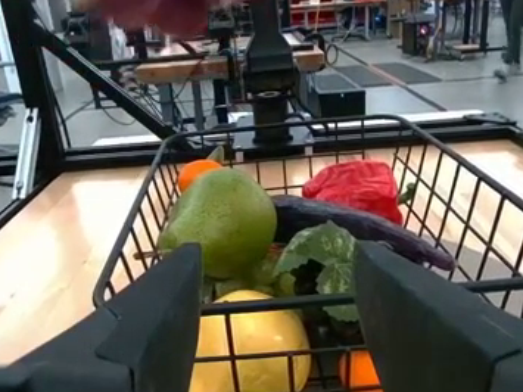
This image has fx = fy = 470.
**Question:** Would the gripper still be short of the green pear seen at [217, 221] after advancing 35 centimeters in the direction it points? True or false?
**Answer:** False.

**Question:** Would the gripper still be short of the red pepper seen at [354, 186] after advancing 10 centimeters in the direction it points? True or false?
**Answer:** True.

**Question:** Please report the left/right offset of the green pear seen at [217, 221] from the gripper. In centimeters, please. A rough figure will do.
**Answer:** 3 left

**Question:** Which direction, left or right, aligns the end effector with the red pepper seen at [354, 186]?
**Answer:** right

